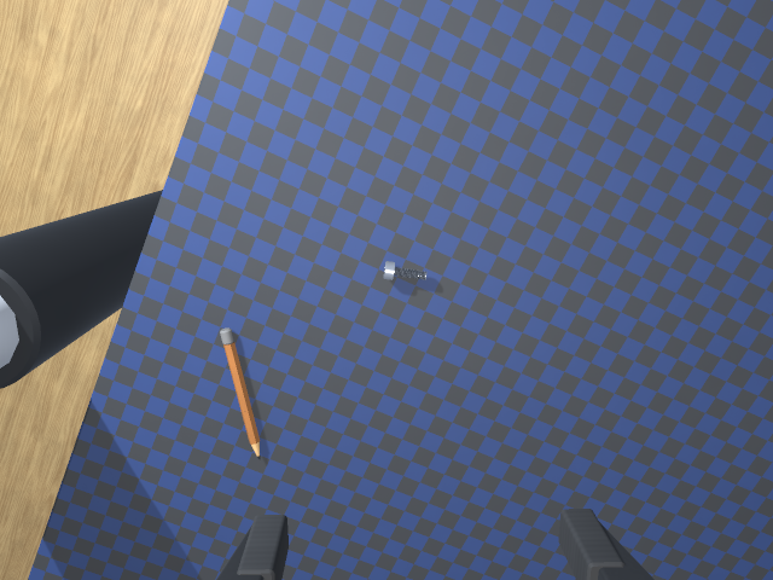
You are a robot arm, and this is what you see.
The gripper's remaining advance to be level with point (257, 330) is 24.9 cm.
In the gripper's forward direction, the gap from the tips to the pencil at (240, 388) measures 24.3 cm.
The lateral move that lines the hand up with the pencil at (240, 388) is 10.0 cm to the left.
For alignment with point (739, 453), the direction of travel is right.
